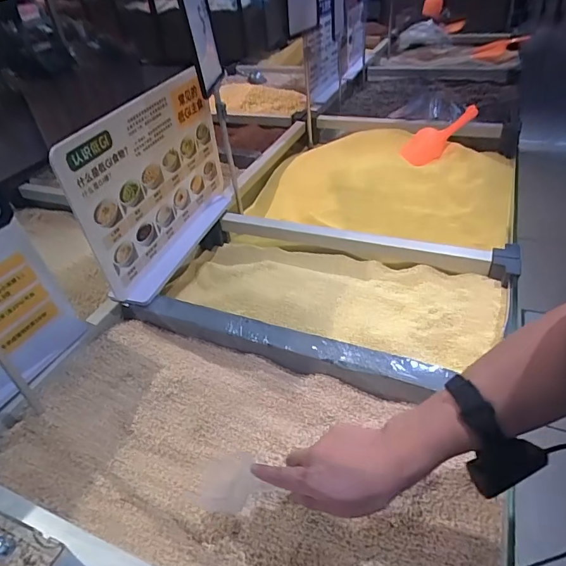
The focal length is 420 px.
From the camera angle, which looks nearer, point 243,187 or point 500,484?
point 500,484

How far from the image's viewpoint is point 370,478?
40.7 cm

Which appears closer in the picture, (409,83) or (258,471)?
(258,471)

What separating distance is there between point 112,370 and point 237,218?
458 millimetres

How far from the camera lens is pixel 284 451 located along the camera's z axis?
0.58 m

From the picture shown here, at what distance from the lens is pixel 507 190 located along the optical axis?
3.583ft

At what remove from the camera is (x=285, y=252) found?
1.00 metres

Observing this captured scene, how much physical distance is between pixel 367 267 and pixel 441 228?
0.21 metres

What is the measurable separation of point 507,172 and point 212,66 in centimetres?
83.9

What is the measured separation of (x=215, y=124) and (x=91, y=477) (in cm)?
74.0

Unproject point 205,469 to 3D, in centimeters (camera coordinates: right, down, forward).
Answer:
(-10.6, 25.5, 57.9)

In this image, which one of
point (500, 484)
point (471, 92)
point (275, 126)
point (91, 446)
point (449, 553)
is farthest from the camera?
point (471, 92)

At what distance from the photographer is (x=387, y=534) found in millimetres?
496

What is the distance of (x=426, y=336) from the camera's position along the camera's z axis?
751 mm

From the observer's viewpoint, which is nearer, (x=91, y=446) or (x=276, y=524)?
(x=276, y=524)

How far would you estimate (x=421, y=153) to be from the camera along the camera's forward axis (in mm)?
1374

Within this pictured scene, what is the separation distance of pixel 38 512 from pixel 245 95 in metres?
1.48

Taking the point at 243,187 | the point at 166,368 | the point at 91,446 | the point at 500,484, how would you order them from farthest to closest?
the point at 243,187, the point at 166,368, the point at 91,446, the point at 500,484

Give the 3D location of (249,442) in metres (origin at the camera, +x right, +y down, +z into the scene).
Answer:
(-0.048, 0.227, 0.602)

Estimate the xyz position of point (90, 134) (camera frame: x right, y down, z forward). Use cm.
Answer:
(-29.4, -22.6, 64.7)

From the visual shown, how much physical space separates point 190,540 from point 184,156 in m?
0.69

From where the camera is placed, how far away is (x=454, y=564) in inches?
18.21

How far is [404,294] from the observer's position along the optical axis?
853mm
